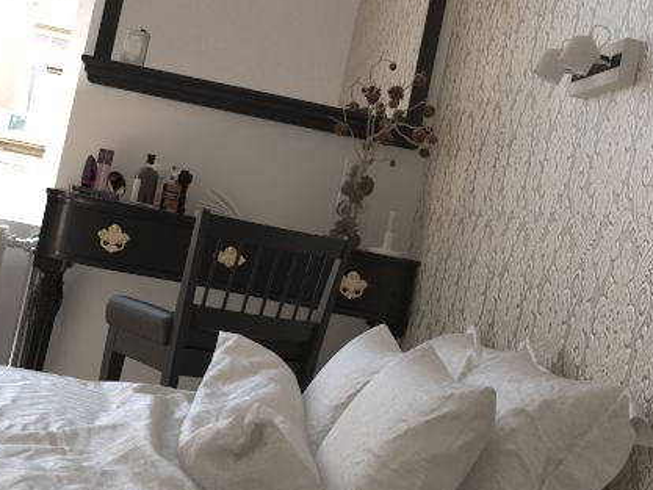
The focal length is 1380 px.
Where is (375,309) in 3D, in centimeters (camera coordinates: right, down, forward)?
(14, 18, 402)

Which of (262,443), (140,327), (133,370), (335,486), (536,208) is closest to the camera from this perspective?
(262,443)

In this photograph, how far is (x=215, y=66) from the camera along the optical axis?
4.37m

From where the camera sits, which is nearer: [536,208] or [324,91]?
[536,208]

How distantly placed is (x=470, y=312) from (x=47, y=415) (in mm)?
1137

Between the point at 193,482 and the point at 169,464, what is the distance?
70mm

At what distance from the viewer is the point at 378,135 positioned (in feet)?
13.4

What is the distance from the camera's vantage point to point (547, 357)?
2.38m

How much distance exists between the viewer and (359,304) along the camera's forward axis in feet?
13.1

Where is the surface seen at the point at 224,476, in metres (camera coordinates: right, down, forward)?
(-0.12, 0.28, 1.74)

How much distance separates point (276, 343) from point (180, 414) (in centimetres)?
102

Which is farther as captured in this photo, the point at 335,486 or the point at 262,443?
the point at 335,486

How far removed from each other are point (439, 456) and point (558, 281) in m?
0.73

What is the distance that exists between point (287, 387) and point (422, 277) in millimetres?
1488

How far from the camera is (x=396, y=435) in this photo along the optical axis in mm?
1797

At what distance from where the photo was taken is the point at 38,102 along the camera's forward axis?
4594 mm

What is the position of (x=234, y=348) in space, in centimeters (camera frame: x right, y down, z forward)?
(-18, 20, 273)

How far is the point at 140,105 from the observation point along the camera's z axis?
4.37m

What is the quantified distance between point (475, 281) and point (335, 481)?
4.45 feet

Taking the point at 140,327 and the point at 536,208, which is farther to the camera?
the point at 140,327

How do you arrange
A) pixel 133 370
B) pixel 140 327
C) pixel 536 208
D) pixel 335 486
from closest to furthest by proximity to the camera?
pixel 335 486 → pixel 536 208 → pixel 140 327 → pixel 133 370

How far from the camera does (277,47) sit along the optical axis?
14.4 ft

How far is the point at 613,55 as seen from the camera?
222 centimetres
